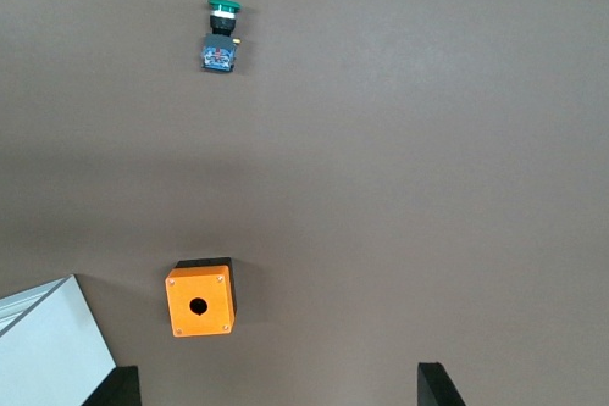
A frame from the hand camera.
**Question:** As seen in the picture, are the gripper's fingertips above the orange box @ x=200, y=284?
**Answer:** no

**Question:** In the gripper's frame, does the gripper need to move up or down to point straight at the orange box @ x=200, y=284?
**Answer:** down

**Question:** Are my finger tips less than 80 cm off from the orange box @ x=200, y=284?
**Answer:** yes

